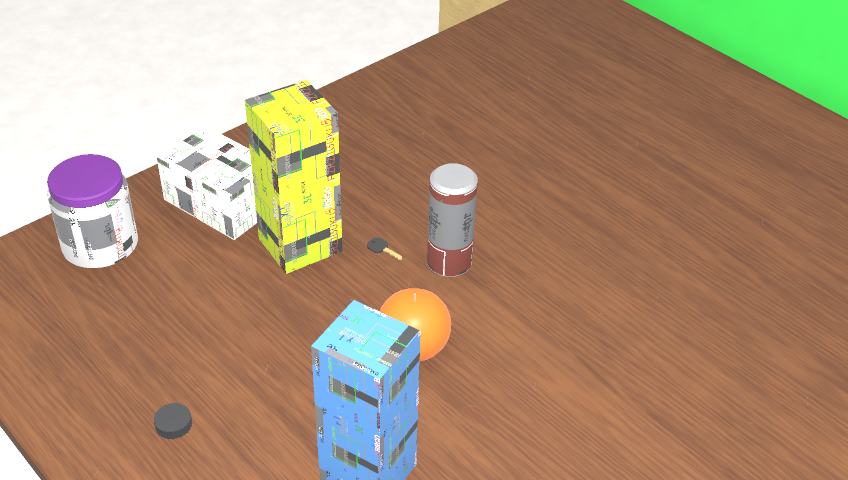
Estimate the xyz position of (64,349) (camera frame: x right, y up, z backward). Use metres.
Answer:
(-0.390, -0.119, -1.215)

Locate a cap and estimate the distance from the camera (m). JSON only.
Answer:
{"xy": [172, 421], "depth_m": 1.132}

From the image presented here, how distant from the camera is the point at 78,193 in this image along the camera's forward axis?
1.24m

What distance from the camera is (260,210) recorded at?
4.283 ft

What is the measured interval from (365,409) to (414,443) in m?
0.12

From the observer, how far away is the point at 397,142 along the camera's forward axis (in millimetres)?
1499

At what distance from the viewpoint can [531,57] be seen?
1.66 m

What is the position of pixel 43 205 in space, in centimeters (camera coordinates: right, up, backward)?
(-94.0, 8.5, -276.4)

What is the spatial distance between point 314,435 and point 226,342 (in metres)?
0.16

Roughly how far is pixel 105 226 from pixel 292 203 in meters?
0.22

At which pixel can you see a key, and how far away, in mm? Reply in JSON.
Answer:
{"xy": [381, 247], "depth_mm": 1342}

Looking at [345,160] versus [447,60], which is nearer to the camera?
[345,160]

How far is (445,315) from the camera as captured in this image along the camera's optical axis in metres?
1.19

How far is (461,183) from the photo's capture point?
4.032 ft

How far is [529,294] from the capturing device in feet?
4.25

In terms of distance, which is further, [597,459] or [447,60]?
[447,60]

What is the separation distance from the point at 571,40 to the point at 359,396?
2.923 ft

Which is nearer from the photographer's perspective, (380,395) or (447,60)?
(380,395)

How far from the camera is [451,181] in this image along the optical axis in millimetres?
1231
